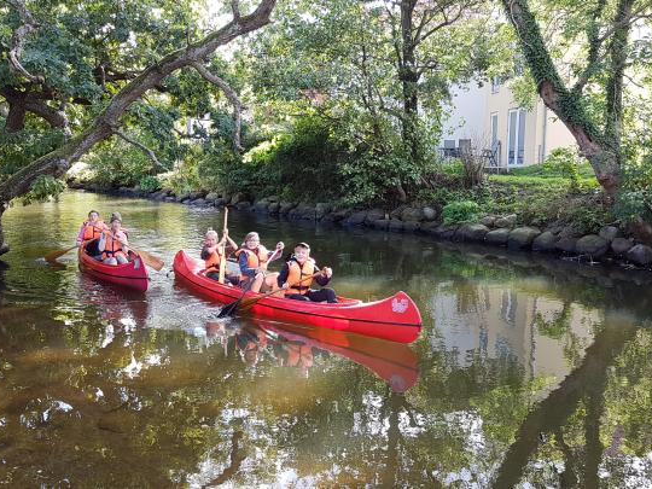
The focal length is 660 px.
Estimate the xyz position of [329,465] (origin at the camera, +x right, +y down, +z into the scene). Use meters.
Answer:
(0.02, 1.68, 5.03)

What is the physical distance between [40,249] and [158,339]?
8.94 meters

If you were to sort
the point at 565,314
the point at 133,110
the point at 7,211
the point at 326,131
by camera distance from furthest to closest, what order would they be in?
the point at 7,211 > the point at 326,131 > the point at 133,110 > the point at 565,314

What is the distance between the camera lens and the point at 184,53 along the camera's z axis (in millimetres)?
10991

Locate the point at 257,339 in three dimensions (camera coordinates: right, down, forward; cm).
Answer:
(-87, 122, 850)

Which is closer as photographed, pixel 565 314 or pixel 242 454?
pixel 242 454

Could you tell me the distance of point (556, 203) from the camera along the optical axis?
49.4ft

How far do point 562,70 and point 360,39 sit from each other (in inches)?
201

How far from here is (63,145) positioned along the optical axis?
12.3m

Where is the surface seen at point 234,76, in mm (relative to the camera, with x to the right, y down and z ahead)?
(-1861, -3433, 13588)

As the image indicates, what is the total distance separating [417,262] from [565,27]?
5778 millimetres

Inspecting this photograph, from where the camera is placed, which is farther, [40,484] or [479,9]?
[479,9]

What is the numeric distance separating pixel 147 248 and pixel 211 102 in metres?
3.86

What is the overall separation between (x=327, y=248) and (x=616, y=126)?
276 inches

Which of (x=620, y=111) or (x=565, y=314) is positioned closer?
(x=565, y=314)

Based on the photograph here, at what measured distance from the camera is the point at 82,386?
261 inches

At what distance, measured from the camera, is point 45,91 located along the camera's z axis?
1328 centimetres

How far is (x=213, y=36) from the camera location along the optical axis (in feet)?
35.3

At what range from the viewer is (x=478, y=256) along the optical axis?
14902 mm

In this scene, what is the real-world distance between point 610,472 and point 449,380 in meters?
2.20

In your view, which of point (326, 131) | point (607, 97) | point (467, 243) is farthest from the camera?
point (326, 131)

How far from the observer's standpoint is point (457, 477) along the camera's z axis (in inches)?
189

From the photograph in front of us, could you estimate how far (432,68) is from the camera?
18.4 metres
